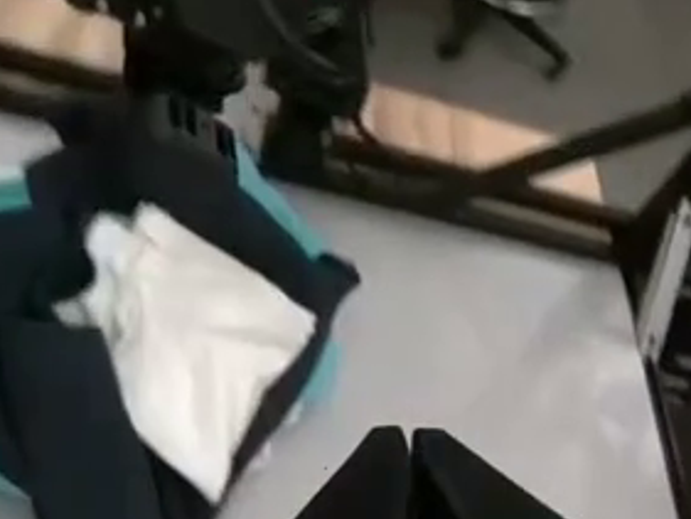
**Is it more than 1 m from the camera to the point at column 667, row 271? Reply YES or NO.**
NO

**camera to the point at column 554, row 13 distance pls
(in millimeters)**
About 2832 mm.

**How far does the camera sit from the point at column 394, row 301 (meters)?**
It's roughly 0.712 m from the lens.

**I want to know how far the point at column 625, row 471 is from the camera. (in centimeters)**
The depth is 67.6 cm.

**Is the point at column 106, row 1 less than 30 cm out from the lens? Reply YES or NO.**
NO

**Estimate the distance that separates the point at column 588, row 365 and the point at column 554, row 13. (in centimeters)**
The distance is about 234.6 cm.

